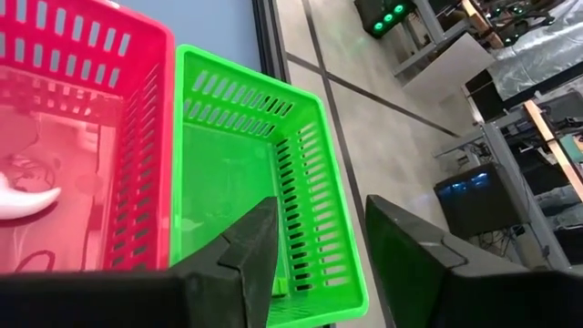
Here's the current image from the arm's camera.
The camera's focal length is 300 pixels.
the green basket at pixel (239,173) depth estimate: 0.221 m
deeper object, pixel (66,143) vs pixel (281,75): Pixel (281,75)
nearer item, pixel (544,232) vs pixel (414,264): Pixel (414,264)
est. distance the green basket at pixel (239,173) to pixel (434,30): 3.084 m
measured distance pixel (281,75) to pixel (318,55): 2.046 m
pixel (466,33) depth from viewpoint: 2.548 m
pixel (318,55) distance from viewpoint: 2.189 m
pixel (434,30) camera distance: 2.699 m
